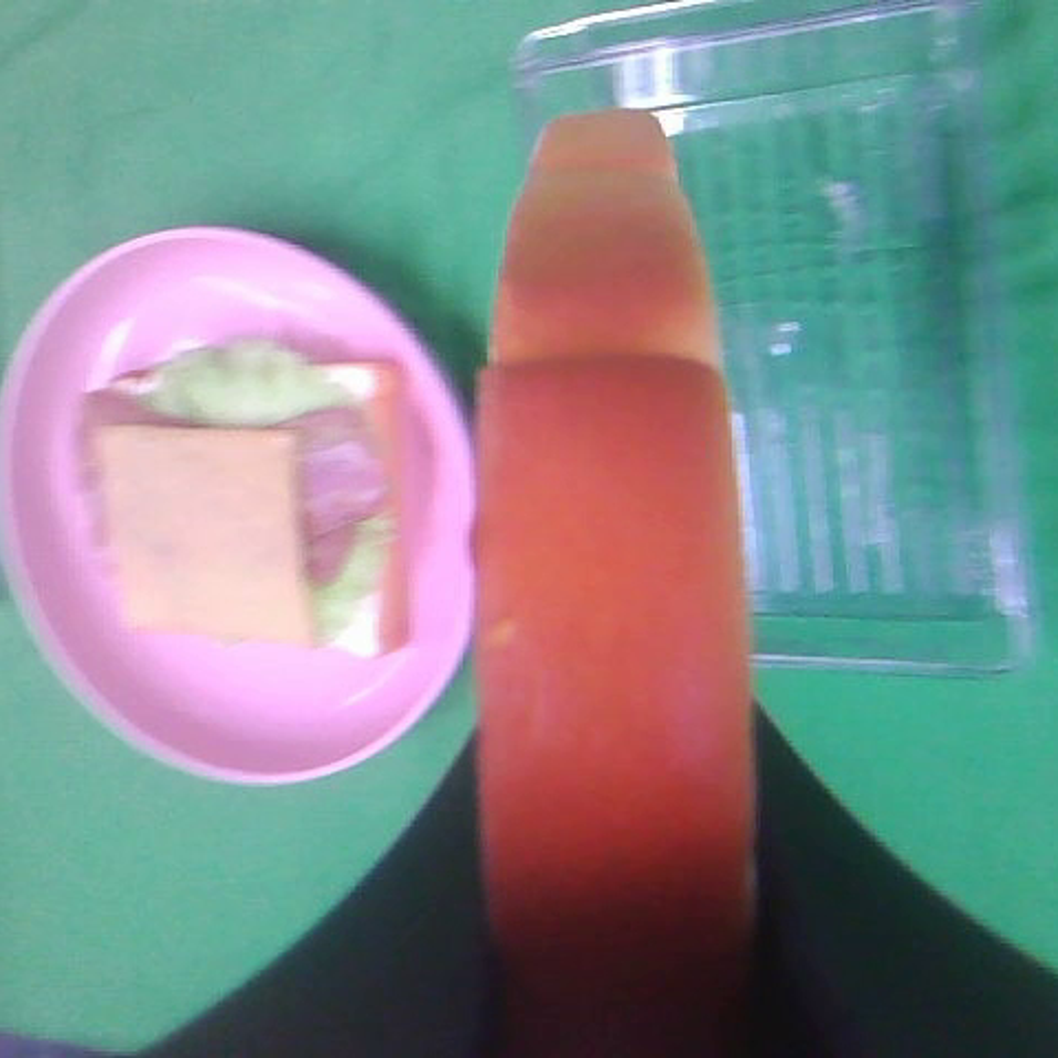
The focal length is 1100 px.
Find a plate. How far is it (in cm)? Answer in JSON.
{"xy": [225, 710], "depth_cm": 42.2}
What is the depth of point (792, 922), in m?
0.078
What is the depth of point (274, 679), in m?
0.420
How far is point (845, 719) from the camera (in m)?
0.360
